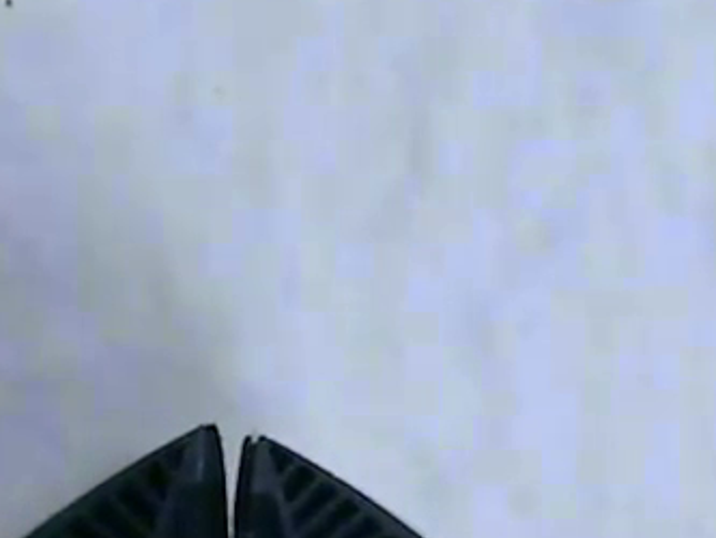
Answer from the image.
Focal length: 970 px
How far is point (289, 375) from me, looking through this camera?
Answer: approx. 13.3 cm
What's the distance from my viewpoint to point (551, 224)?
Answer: approx. 13.5 cm
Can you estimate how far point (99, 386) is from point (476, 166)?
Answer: approx. 5.9 cm
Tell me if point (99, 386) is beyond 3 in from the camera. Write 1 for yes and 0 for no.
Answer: 1
